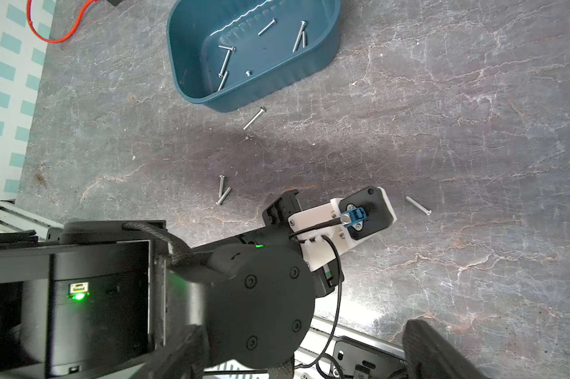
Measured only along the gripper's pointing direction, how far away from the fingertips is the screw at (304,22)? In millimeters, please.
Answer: ~360 mm
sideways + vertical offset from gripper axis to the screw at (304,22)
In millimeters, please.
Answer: left: 5 mm, up: 156 mm
